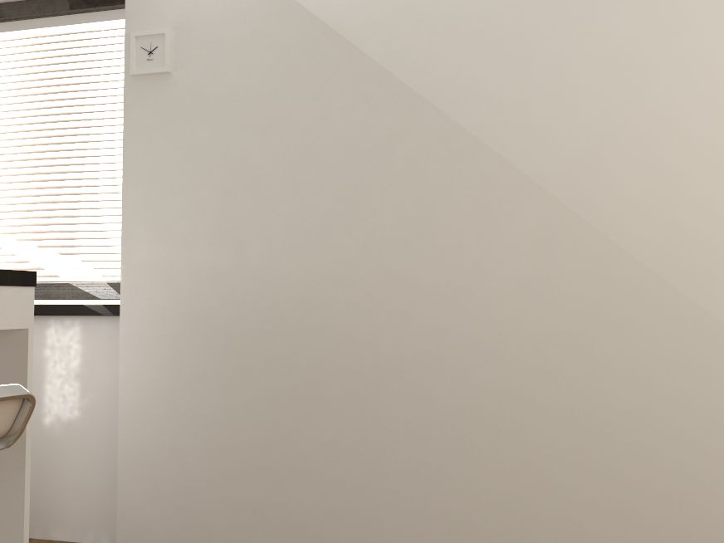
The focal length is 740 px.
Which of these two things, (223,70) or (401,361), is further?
(223,70)

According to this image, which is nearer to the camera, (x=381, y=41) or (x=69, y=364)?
(x=381, y=41)

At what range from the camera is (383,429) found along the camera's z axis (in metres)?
2.73

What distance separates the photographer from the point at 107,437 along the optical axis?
10.4 feet

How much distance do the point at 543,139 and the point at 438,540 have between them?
149 cm

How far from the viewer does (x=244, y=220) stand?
2.92m

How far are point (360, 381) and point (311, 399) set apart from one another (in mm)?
208

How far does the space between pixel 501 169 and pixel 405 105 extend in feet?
1.45

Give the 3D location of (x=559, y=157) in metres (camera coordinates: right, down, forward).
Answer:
(0.70, -0.41, 2.60)

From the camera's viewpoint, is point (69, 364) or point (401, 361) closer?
point (401, 361)

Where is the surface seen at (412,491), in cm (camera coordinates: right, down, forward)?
(18, 80, 270)

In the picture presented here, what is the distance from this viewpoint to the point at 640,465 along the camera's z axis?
8.16ft

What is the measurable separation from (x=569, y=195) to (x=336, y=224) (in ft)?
2.85

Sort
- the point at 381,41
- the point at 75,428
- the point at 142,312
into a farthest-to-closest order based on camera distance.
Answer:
the point at 75,428 > the point at 142,312 > the point at 381,41

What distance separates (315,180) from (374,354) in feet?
2.32

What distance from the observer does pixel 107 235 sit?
3442 mm

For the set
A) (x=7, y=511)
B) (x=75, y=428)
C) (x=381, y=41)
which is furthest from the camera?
(x=75, y=428)

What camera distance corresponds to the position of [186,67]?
302 centimetres

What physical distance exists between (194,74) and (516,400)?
1806 millimetres

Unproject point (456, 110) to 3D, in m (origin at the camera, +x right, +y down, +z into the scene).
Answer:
(0.35, -0.60, 2.71)

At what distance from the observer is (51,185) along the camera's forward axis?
3.54m

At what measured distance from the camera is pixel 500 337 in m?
2.63

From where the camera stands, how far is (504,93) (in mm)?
2661
